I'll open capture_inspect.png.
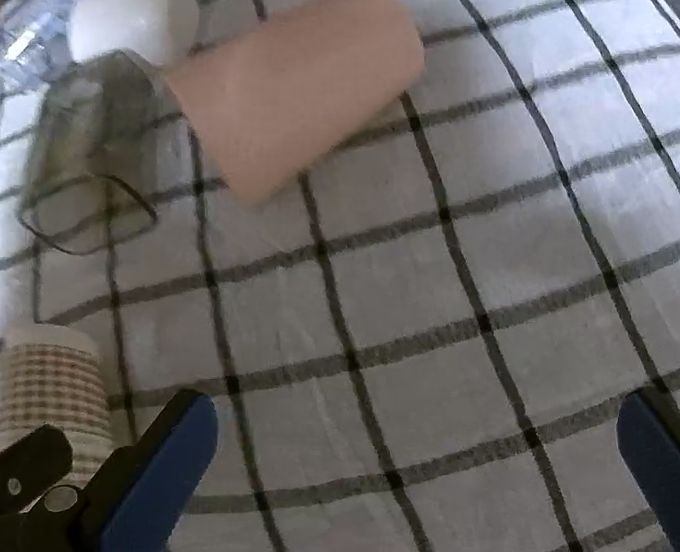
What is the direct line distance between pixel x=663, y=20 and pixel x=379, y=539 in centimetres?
32.0cm

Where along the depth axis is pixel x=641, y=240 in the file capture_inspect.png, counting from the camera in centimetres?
19.7cm

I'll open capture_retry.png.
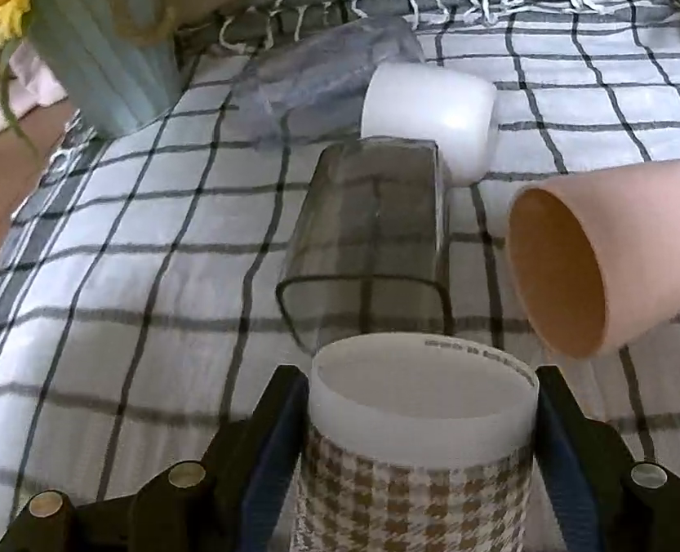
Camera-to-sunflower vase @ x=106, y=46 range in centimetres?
34.2cm

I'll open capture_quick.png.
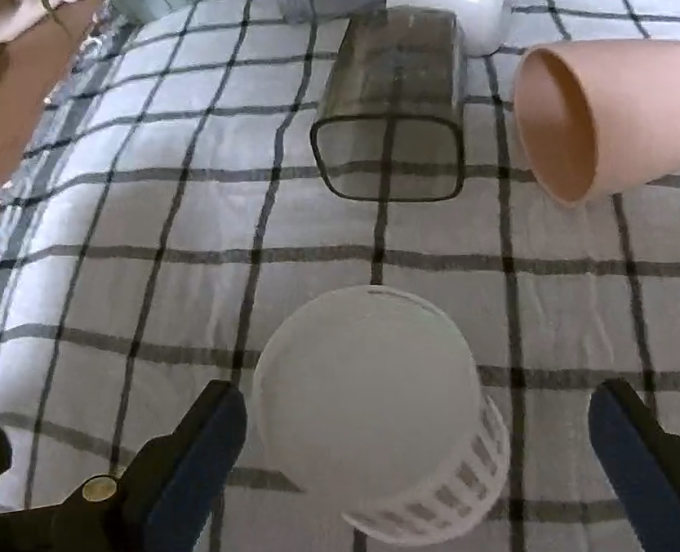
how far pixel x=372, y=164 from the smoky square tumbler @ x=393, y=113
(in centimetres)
6.0cm

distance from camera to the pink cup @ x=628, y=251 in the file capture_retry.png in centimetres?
14.8cm

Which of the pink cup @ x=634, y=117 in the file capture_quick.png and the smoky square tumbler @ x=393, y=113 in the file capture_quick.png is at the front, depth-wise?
The pink cup

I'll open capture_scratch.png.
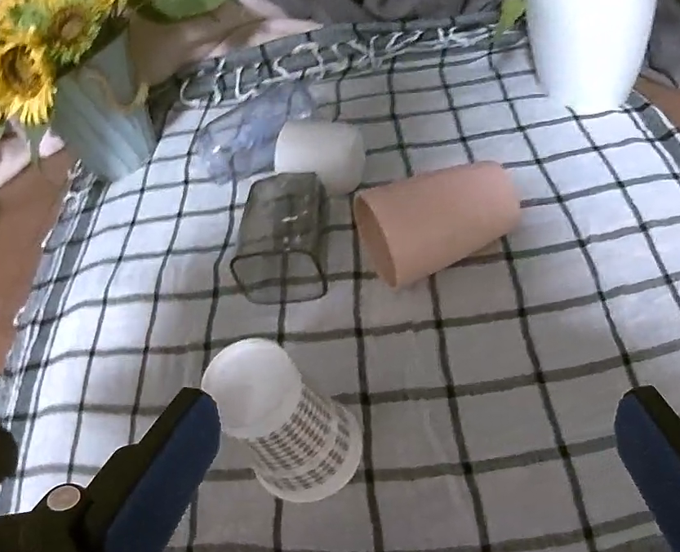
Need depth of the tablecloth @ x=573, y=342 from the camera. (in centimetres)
30.6cm

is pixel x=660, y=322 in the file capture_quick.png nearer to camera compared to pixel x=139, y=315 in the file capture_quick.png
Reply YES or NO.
YES

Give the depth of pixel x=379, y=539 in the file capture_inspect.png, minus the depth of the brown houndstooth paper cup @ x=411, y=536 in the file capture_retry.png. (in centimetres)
10.6cm

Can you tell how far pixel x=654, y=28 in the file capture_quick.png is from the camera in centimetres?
26.8cm

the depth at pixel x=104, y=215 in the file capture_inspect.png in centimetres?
26.6cm

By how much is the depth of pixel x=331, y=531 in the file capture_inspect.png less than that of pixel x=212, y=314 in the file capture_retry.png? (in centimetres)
6.3cm

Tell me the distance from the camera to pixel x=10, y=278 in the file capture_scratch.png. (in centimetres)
52.0cm

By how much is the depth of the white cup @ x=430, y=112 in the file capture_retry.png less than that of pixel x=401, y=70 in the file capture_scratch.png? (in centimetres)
33.7cm

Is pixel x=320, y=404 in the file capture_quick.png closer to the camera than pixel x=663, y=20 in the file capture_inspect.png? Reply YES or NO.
YES

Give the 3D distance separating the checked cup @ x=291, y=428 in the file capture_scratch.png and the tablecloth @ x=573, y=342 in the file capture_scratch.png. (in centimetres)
19.3cm

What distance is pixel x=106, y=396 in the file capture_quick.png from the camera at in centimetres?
22.9cm

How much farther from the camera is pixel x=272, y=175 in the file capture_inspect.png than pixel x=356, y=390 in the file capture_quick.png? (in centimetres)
9.6cm

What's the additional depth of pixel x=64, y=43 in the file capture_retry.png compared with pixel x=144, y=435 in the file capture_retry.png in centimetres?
10.8cm

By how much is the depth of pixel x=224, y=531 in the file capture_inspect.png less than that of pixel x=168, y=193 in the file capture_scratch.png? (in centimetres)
32.3cm

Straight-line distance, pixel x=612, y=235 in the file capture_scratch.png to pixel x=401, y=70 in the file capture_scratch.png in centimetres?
34.5cm

